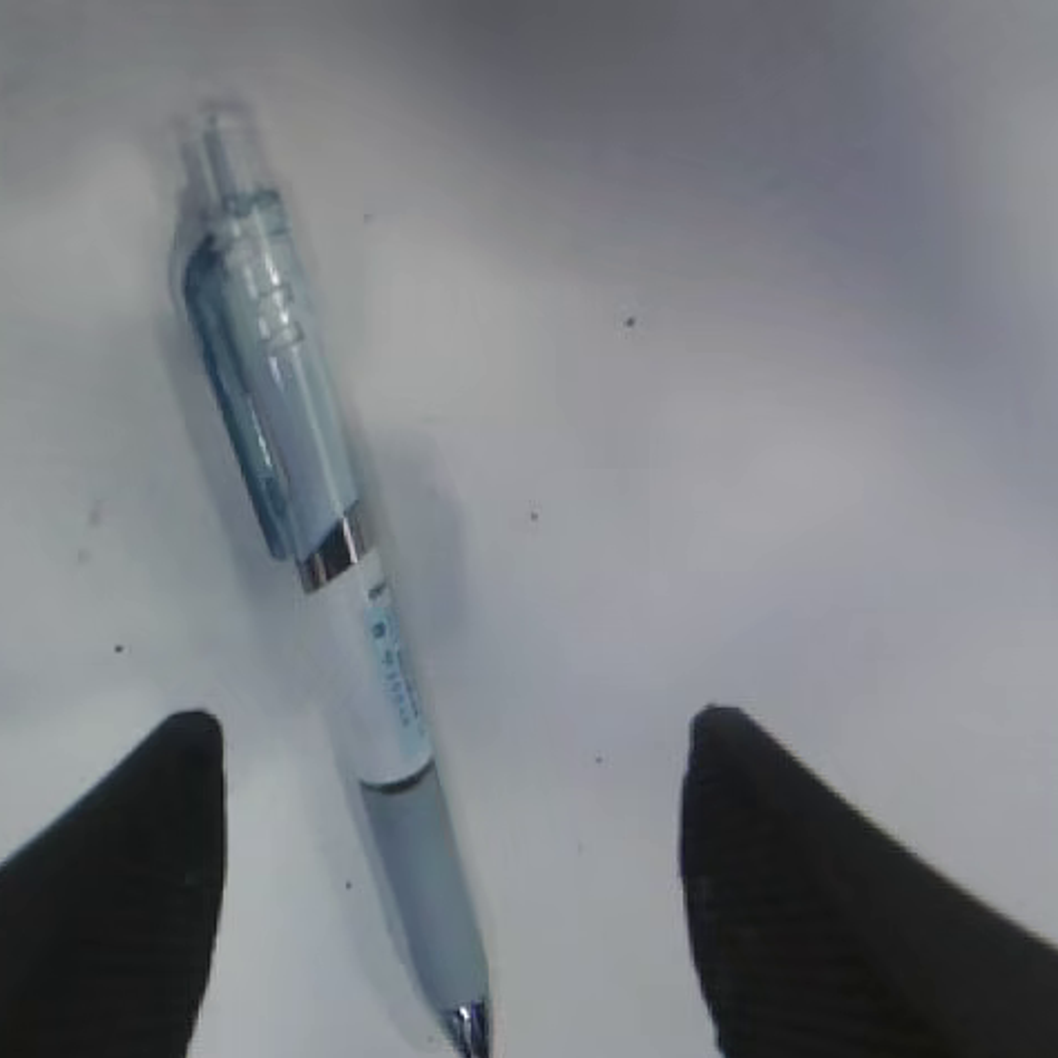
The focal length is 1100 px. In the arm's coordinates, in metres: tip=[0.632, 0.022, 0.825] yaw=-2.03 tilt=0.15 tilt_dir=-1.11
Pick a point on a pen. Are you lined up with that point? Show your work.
Pen: pixel (324, 556)
Spot straight below the gripper: (426, 641)
Offset right in the picture ≈ -0.014 m
Offset up in the picture ≈ 0.017 m
Picture right, in the arm's axes = (cos(yaw), sin(yaw)) = (cos(-2.03), sin(-2.03)) = (-0.443, -0.896)
Picture up, in the arm's axes = (-sin(yaw), cos(yaw)) = (0.896, -0.443)
Move = offset right × picture right + offset up × picture up = -0.014 × (-0.443, -0.896) + 0.017 × (0.896, -0.443) = (0.021, 0.005) m
Target = tip + move = (0.632, 0.022) + (0.021, 0.005) = (0.653, 0.027) m
Length of the move = √(0.021² + 0.005²) = 0.022 m
Lined up (within 0.02 m)? 0.022 ≥ 0.02, so no
